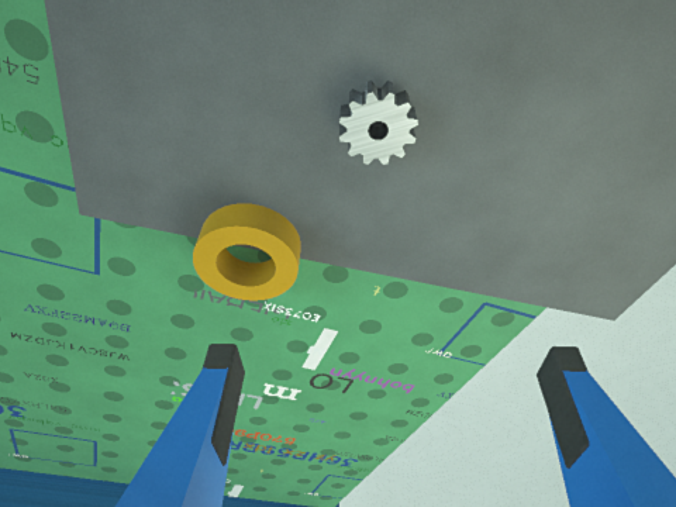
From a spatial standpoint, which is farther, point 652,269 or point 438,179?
point 652,269

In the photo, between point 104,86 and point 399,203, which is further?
point 399,203

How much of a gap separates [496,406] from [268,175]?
2.110 m

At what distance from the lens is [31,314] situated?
30.5 centimetres

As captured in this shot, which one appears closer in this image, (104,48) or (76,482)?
(104,48)

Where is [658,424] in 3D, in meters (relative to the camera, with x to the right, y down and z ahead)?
(1.594, 0.850, 2.147)

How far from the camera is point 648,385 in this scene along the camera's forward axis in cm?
189.9

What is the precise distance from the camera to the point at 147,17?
177mm

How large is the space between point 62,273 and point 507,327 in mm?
290

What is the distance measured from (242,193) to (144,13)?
88 mm

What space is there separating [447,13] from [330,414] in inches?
12.95

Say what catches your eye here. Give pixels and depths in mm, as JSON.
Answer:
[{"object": "gear", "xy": [378, 110], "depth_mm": 187}]

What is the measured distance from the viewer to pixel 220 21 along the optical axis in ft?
0.580

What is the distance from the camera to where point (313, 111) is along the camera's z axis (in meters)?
0.201

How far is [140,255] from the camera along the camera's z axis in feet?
0.871

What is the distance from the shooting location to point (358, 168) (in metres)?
0.221

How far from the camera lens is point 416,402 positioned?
378mm

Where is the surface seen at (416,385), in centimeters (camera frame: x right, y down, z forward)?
(6.4, 10.7, 36.0)
